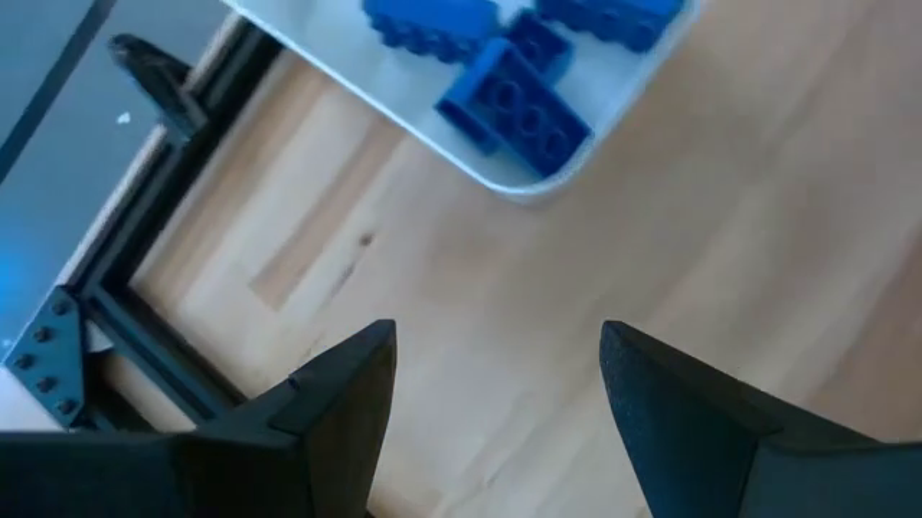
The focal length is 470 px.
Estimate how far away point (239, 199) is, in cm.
27.3
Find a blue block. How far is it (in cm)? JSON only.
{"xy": [500, 105], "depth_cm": 20.1}
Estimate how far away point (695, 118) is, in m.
0.224
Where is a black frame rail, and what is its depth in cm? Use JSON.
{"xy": [52, 361], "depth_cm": 27.4}
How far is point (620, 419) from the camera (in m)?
0.096
